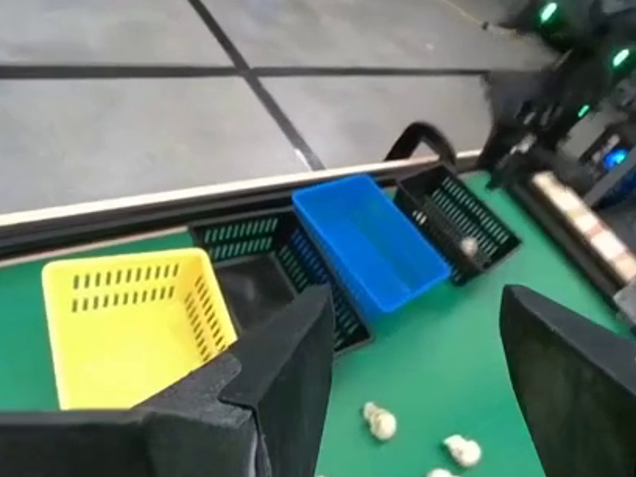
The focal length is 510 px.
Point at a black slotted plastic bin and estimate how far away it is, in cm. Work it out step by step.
Location: (448, 201)
Opposite edges: (421, 173), (490, 266)
Size in the image = sqrt((490 - 421)^2 + (266 - 173)^2) = 116 px
Real size: about 15.6 cm
Distance from the camera = focal length * real size / size in the image = 510 * 15.6 / 116 = 68.6 cm
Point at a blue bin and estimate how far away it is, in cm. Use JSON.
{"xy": [385, 259], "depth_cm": 58.7}
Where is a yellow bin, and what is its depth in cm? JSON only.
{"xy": [139, 320], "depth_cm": 40.1}
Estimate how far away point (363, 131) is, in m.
2.441
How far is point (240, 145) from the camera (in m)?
1.952
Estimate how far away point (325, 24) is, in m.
3.080
